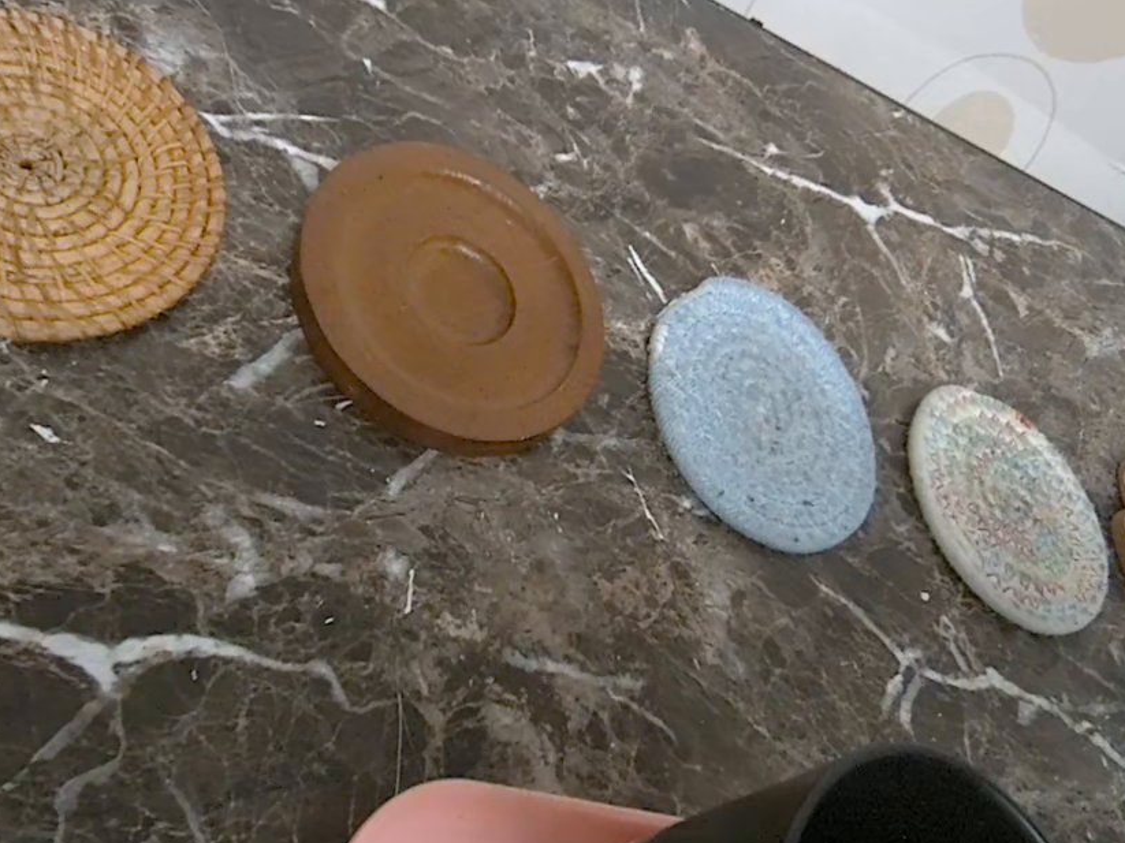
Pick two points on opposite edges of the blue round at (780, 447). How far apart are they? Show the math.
Real span ≈ 10.4 cm
Endpoints: (684, 294), (839, 542)
Apparent span = √((839 - 684)² + (542 - 294)²) = 292 px
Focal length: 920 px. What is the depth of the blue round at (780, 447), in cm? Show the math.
Distance = focal length · real span / apparent span = 920 · 10.4 / 292 = 32.8 cm
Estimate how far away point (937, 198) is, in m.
0.493
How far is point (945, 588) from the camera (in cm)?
36.2
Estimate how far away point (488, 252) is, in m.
0.318
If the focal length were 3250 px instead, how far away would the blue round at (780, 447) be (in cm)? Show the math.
Distance = focal length · real span / apparent span = 3250 · 10.4 / 292 = 115.8 cm
